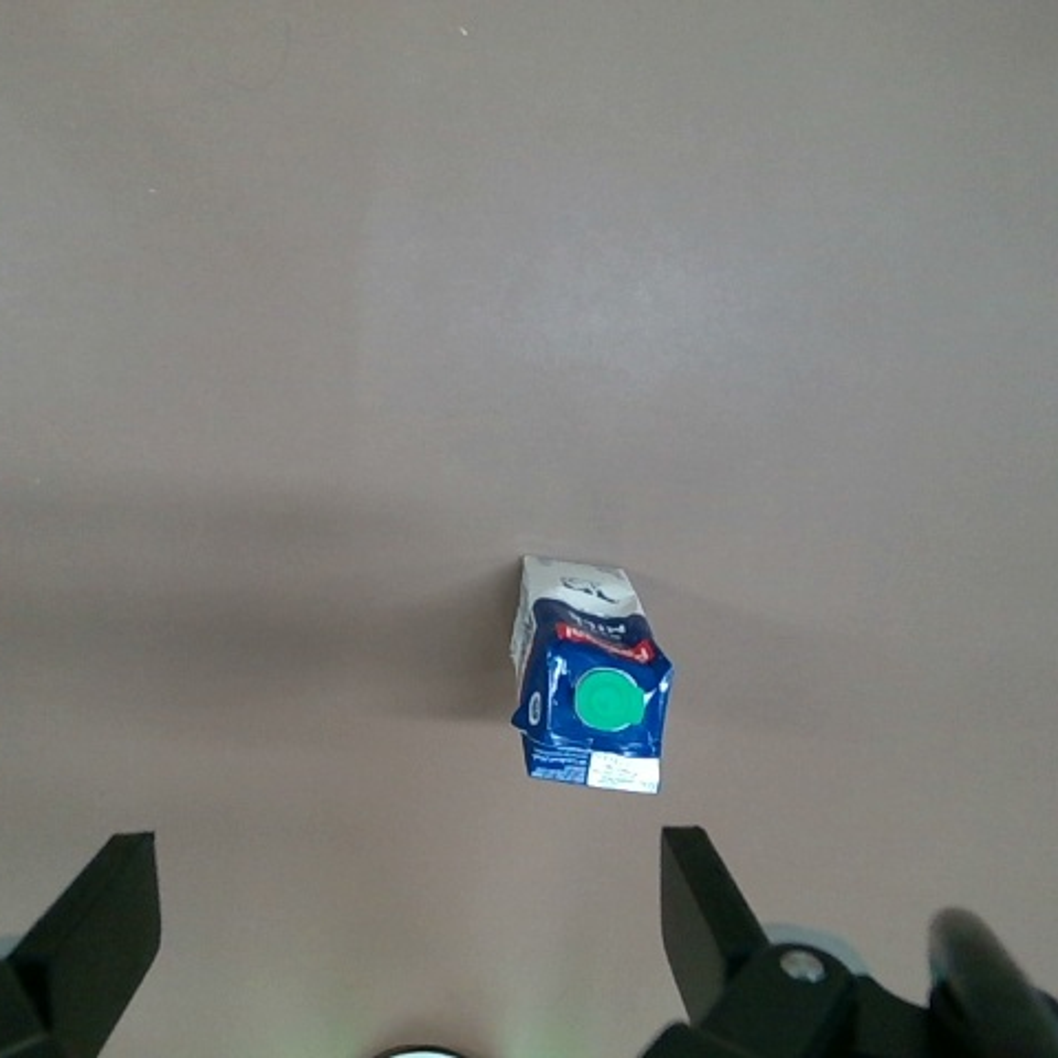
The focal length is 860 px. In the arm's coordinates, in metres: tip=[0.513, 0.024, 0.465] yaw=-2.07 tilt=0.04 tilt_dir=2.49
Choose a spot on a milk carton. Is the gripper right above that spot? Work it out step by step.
Milk carton: pixel (589, 662)
Spot straight below the gripper: (448, 514)
Error right in the image: about 0.076 m
Error up in the image: about -0.054 m
Image right, in the arm's axes = (cos(yaw), sin(yaw)) = (cos(-2.07), sin(-2.07)) = (-0.479, -0.878)
Image up, in the arm's axes = (-sin(yaw), cos(yaw)) = (0.878, -0.479)
Move = error right * image right + error up * image up = 0.076 * (-0.479, -0.878) + (-0.054) * (0.878, -0.479) = (-0.084, -0.041) m
Goal = tip + move = (0.513, 0.024) + (-0.084, -0.041) = (0.429, -0.017) m
Distance to move = sqrt((-0.084)^2 + (-0.041)^2) = 0.093 m
Lined up (within 0.02 m)? 0.093 >= 0.02, so no
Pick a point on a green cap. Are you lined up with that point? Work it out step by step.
Green cap: pixel (609, 704)
Spot straight below the gripper: (448, 514)
Error right in the image: about 0.085 m
Error up in the image: about -0.072 m
Image right, in the arm's axes = (cos(yaw), sin(yaw)) = (cos(-2.07), sin(-2.07)) = (-0.479, -0.878)
Image up, in the arm's axes = (-sin(yaw), cos(yaw)) = (0.878, -0.479)
Move = error right * image right + error up * image up = 0.085 * (-0.479, -0.878) + (-0.072) * (0.878, -0.479) = (-0.104, -0.040) m
Goal = tip + move = (0.513, 0.024) + (-0.104, -0.040) = (0.409, -0.016) m
Distance to move = sqrt((-0.104)^2 + (-0.040)^2) = 0.111 m
Lined up (within 0.02 m)? 0.111 >= 0.02, so no
